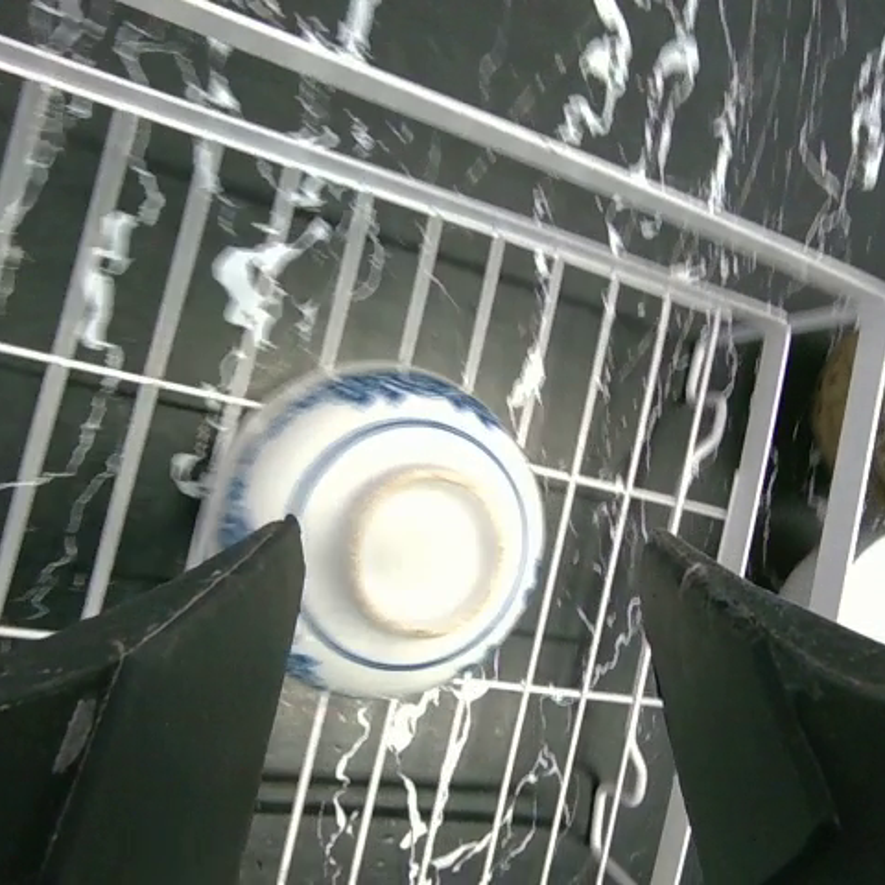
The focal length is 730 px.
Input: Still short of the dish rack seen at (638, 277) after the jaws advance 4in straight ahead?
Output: Yep.
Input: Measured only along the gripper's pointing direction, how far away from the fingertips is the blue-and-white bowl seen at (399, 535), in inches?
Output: 1.1in ahead.
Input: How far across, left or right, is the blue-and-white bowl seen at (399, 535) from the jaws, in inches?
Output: For the blue-and-white bowl seen at (399, 535): 0.8in left.
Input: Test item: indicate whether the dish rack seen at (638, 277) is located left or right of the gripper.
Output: For the dish rack seen at (638, 277), it's right.
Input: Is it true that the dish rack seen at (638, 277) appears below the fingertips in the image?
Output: Nope.
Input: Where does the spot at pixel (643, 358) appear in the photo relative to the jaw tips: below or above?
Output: In the photo, the spot at pixel (643, 358) is above the jaw tips.
